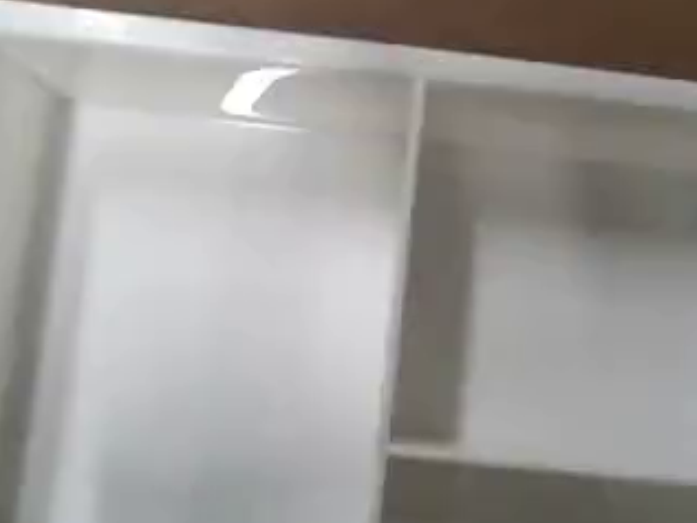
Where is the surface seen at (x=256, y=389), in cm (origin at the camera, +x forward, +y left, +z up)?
(17.9, 1.9, -2.6)

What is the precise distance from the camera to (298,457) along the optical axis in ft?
0.578

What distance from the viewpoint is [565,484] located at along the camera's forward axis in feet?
0.575

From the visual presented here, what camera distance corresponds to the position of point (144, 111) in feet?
0.603

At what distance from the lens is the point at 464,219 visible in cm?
18.4

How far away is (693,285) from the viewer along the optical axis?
17.8cm

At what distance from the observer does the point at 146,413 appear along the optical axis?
0.179 meters

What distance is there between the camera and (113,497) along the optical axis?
0.177 metres

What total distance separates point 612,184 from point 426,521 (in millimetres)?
82

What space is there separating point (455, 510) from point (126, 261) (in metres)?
0.086

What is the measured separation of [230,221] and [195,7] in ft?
0.167

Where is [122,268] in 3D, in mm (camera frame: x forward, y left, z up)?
(184, 47, -2)

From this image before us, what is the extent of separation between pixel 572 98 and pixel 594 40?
0.042 meters

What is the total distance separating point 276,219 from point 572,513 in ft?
0.286

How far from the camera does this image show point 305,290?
18.2 centimetres

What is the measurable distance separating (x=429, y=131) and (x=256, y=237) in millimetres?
42

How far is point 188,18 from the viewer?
0.197 metres

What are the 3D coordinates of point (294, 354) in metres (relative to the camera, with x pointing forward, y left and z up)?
(0.180, 0.011, -0.019)
